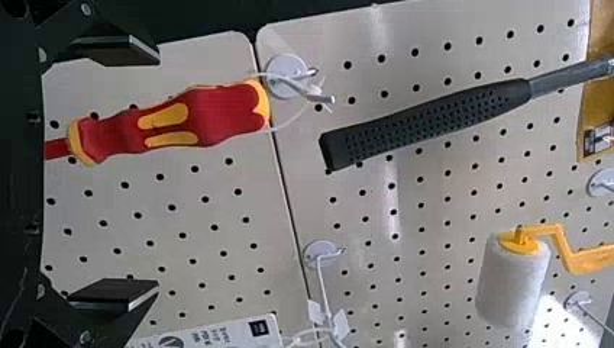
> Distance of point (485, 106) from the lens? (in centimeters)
about 19.2 centimeters
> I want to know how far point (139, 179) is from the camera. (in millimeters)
about 259 millimeters
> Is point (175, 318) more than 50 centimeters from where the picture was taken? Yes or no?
no
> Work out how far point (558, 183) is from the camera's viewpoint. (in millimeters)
about 336 millimeters
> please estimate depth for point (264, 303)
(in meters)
about 0.326 meters
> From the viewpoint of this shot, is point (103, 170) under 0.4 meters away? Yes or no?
yes
